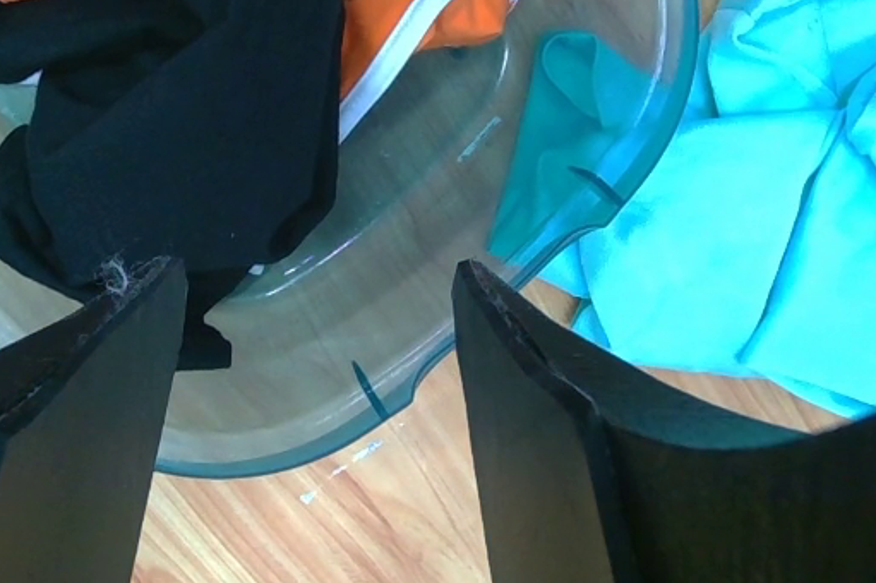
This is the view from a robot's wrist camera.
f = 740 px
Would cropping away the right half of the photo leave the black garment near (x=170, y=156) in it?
Yes.
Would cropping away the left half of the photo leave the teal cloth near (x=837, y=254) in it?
Yes.
